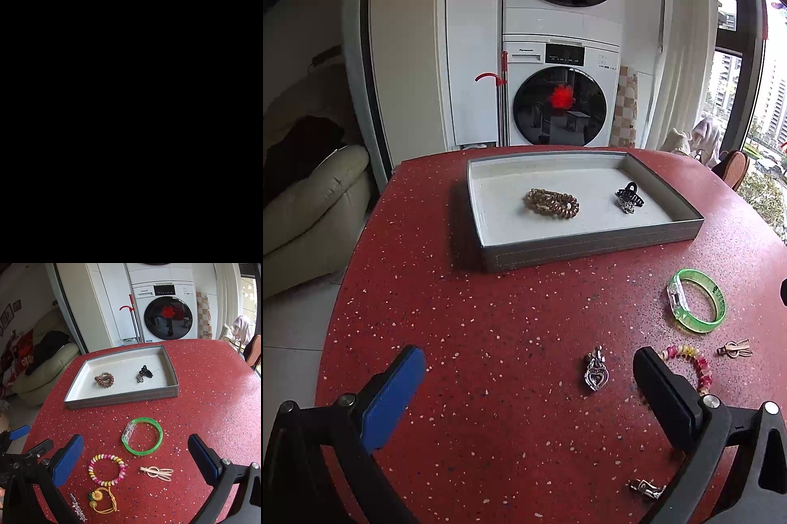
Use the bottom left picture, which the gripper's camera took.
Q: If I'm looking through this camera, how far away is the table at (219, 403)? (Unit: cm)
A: Maybe 22.4 centimeters.
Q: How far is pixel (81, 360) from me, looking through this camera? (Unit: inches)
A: Around 21.9 inches.
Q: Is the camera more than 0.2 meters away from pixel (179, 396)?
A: yes
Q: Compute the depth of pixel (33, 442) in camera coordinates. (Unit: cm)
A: Approximately 27.5 centimeters.
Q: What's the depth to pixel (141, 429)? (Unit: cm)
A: Its depth is about 23.4 centimeters.
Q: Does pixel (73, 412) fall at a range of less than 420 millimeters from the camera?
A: yes
